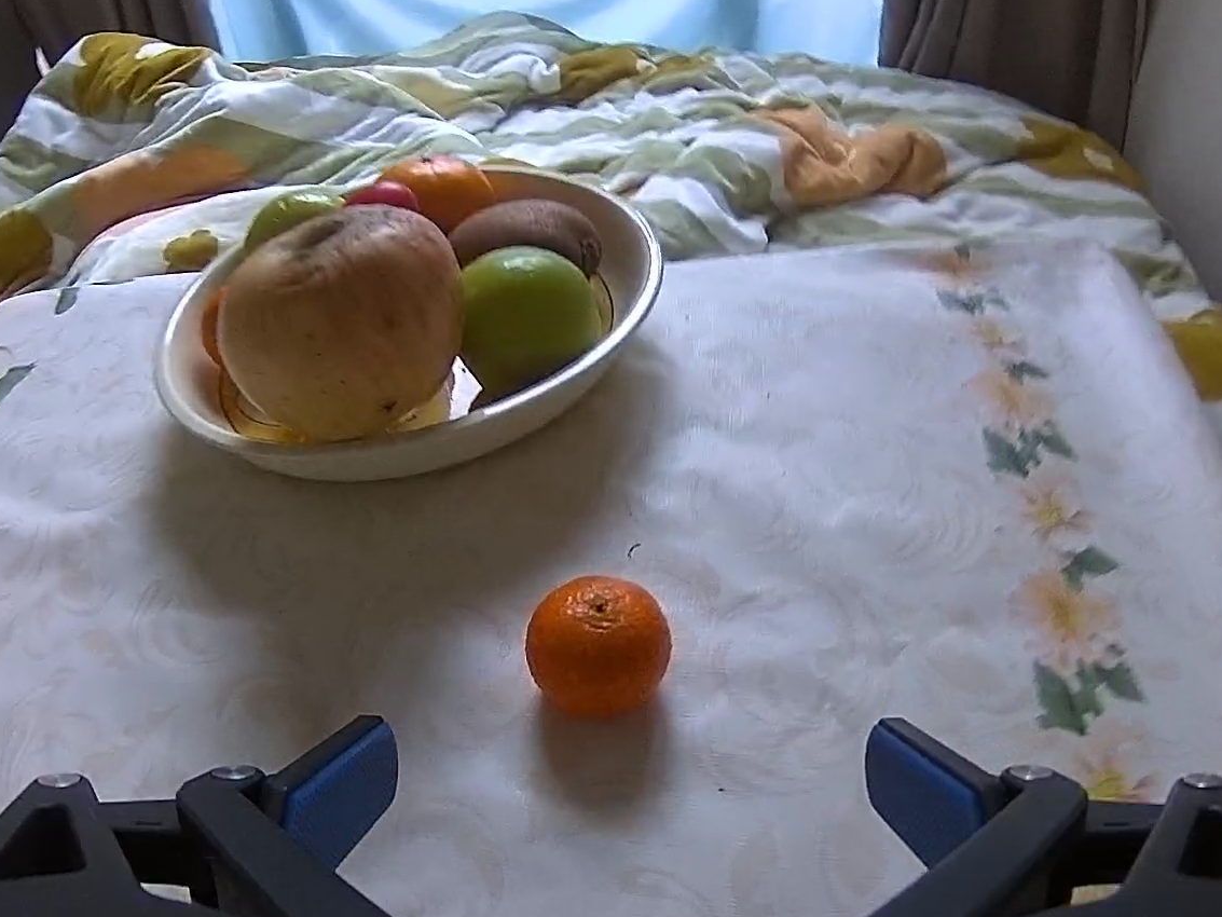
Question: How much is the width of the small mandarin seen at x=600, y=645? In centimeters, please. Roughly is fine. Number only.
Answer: 4

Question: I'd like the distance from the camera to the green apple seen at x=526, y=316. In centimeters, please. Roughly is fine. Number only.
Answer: 24

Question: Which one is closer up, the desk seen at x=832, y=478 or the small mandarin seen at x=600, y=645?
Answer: small mandarin

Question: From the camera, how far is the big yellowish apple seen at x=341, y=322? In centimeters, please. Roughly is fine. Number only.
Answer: 19

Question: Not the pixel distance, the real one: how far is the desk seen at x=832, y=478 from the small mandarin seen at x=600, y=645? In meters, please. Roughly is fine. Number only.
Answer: 0.11

